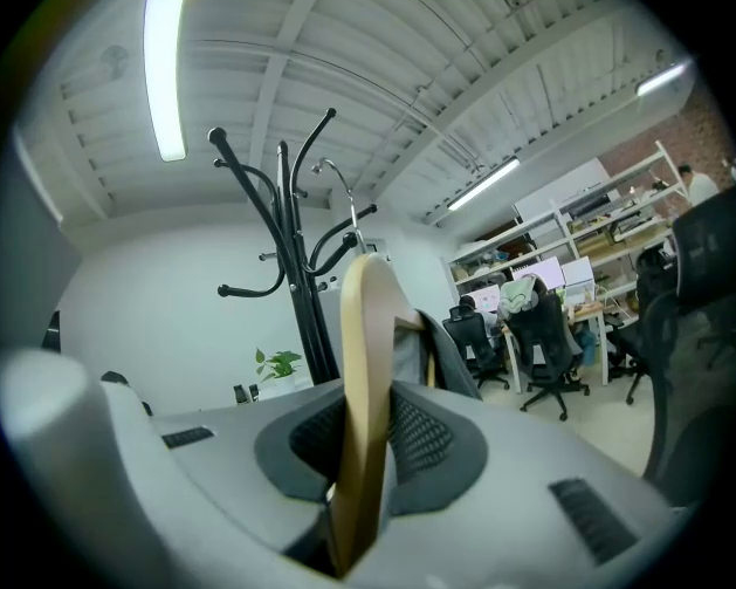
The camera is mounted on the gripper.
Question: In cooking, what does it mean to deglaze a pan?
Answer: It means adding liquid to a hot pan to loosen the browned bits stuck to the bottom.

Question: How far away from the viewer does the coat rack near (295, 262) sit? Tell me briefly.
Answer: Close to 27.5 centimeters.

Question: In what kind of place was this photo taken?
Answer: It was taken in an office with desks, swivel chairs and shelving.

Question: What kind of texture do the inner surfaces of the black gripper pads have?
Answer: A fine grid of raised bumps

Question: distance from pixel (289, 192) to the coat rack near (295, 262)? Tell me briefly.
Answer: Approximately 16.9 centimeters.

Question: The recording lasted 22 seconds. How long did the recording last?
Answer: 22 seconds

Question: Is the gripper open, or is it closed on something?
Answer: It is closed on a wooden hanger.

